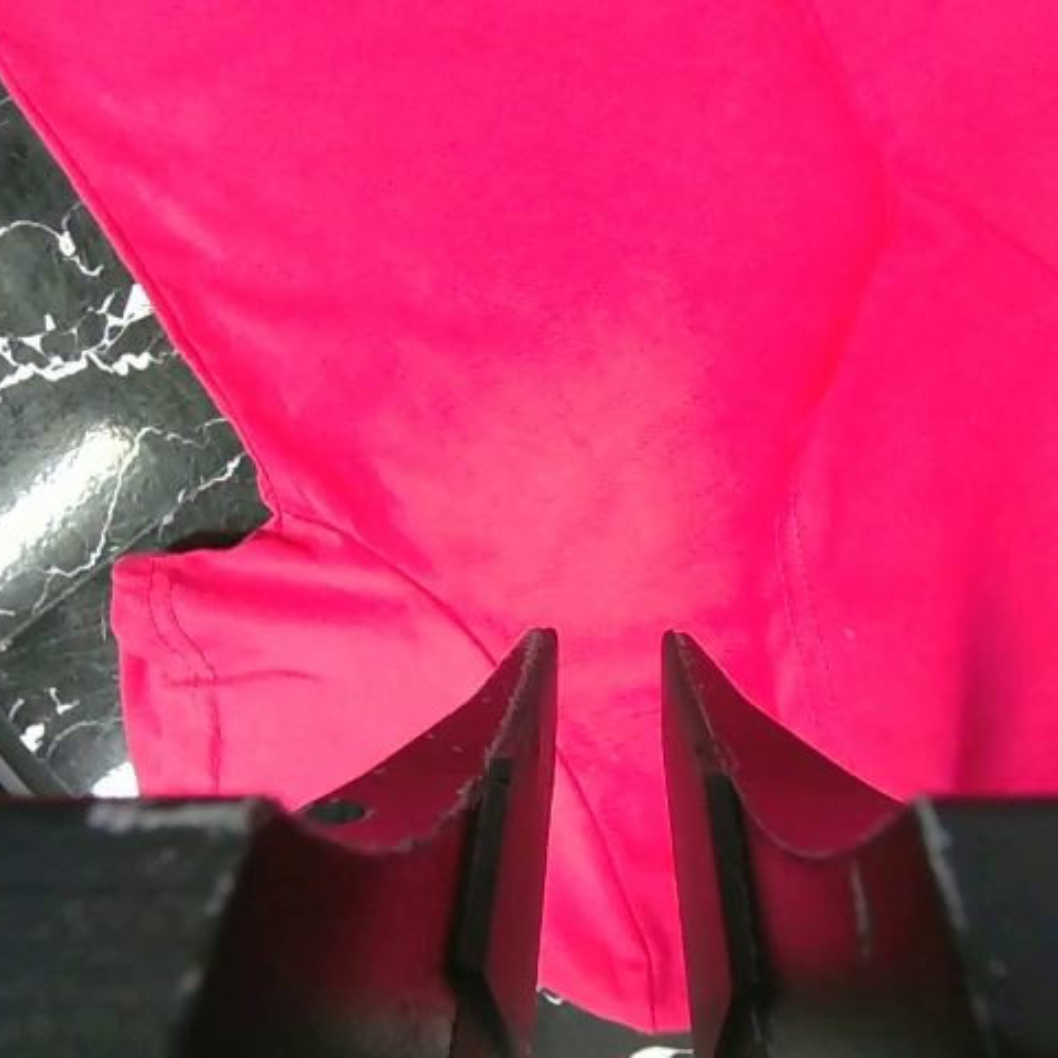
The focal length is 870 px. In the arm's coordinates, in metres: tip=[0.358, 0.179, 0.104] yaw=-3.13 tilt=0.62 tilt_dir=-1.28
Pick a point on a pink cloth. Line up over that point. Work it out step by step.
Pink cloth: pixel (856, 342)
Spot straight below the gripper: (676, 515)
Gap right in the picture: about 0.045 m
Gap up in the picture: about 0.047 m
Picture right, in the arm's axes = (cos(yaw), sin(yaw)) = (cos(-3.13), sin(-3.13)) = (-1.000, -0.012)
Picture up, in the arm's axes = (-sin(yaw), cos(yaw)) = (0.012, -1.000)
Move = gap right * picture right + gap up * picture up = 0.045 * (-1.000, -0.012) + 0.047 * (0.012, -1.000) = (-0.044, -0.048) m
Target = tip + move = (0.358, 0.179) + (-0.044, -0.048) = (0.314, 0.131) m
Length of the move = sqrt((-0.044)^2 + (-0.048)^2) = 0.065 m
Lined up before the move (within 0.02 m)? 0.065 >= 0.02, so no
